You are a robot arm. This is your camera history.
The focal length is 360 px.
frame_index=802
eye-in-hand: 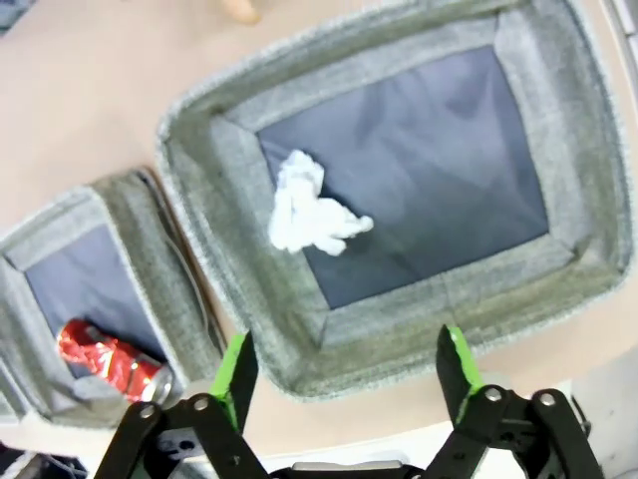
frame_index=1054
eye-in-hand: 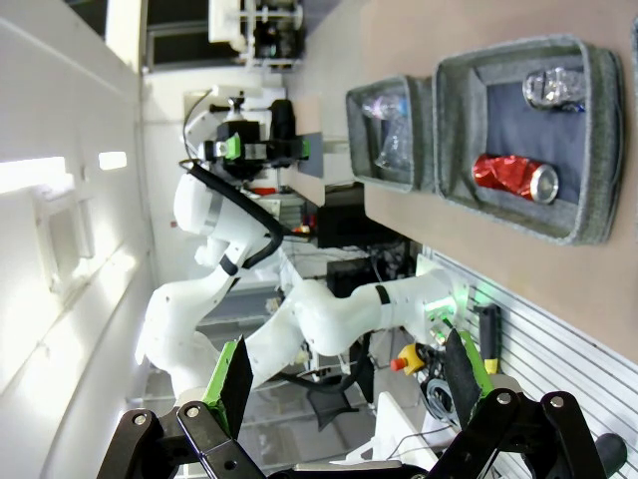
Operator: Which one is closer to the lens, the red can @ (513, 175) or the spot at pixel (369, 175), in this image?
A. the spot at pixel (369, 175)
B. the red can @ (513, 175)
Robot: B
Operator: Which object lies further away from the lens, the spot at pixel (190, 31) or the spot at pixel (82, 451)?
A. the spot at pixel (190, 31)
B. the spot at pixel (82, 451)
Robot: A
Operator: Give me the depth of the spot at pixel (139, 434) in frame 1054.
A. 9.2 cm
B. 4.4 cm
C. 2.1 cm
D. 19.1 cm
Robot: A
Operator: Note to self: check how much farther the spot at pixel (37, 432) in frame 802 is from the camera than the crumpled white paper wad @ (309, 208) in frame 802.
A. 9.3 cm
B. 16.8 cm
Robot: B
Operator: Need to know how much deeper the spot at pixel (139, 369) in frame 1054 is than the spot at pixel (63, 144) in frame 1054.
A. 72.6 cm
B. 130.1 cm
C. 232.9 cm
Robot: B
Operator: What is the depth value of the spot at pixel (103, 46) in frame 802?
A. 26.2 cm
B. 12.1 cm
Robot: A
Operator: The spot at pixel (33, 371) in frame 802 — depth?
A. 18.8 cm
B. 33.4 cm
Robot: B
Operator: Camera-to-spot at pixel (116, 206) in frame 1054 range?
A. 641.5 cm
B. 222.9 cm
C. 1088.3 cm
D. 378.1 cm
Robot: D
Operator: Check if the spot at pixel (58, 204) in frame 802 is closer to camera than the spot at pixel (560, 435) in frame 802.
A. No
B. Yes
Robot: A
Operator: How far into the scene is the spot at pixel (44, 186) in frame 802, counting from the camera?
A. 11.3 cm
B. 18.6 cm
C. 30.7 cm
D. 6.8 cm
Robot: C
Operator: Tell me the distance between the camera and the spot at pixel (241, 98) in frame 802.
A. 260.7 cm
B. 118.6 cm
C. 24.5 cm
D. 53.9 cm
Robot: C
